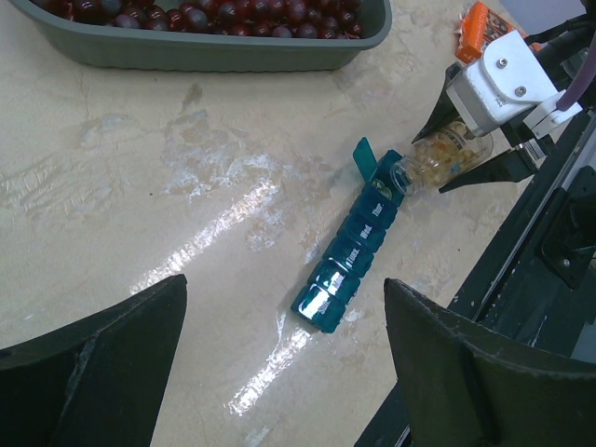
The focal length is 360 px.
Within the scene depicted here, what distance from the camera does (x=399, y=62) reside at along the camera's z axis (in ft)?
1.51

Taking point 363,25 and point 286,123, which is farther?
point 363,25

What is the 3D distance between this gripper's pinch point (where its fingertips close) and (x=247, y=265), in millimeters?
174

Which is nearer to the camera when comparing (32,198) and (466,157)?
(32,198)

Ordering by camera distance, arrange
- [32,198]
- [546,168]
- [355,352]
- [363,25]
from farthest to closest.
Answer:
1. [546,168]
2. [363,25]
3. [355,352]
4. [32,198]

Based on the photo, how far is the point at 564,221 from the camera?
469 millimetres

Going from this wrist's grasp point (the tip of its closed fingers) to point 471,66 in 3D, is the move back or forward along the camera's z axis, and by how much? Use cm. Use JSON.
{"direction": "forward", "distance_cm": 6.3}

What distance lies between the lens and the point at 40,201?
274 mm

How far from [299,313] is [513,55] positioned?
0.23 metres

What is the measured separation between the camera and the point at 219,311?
29.8 cm

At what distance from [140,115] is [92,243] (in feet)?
0.40

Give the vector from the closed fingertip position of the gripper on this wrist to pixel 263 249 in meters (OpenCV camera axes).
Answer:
(-0.029, -0.004, 0.178)

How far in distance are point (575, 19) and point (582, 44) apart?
0.079 feet

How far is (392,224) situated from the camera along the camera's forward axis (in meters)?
0.39

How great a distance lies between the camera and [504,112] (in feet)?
0.69

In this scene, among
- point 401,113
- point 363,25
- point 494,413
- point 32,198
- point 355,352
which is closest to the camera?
point 494,413

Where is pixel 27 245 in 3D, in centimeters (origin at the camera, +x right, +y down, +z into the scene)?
(-20.2, 1.4, 26.2)

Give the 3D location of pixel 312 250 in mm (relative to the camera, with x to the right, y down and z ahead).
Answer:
(8, 23, 343)

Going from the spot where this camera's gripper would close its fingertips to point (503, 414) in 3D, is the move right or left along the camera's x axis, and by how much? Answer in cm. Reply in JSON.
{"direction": "right", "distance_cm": 4.2}

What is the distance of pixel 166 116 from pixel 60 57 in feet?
0.32

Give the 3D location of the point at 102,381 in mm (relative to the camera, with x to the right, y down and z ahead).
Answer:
(-47, 37, 85)

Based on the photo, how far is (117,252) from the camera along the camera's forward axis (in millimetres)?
283

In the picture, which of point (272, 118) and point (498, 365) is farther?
point (272, 118)

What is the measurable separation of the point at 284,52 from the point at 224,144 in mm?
103

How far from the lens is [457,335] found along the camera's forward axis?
8.6cm

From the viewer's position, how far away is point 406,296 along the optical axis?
0.12 m

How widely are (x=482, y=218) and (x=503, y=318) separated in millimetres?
117
